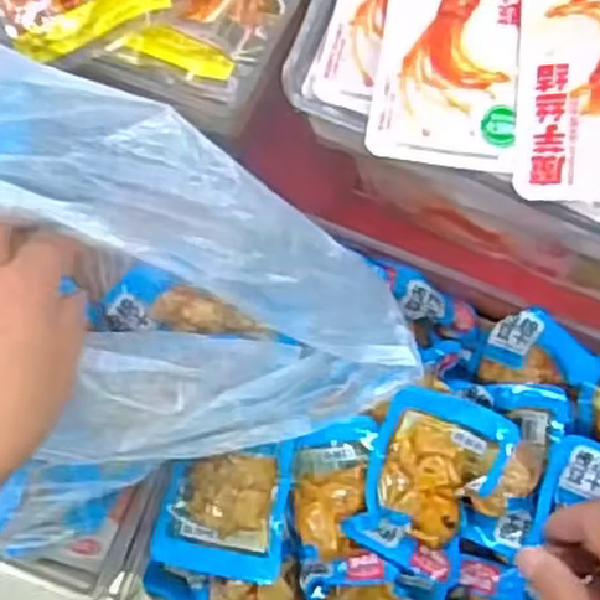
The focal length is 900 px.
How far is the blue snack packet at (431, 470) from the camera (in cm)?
47.1
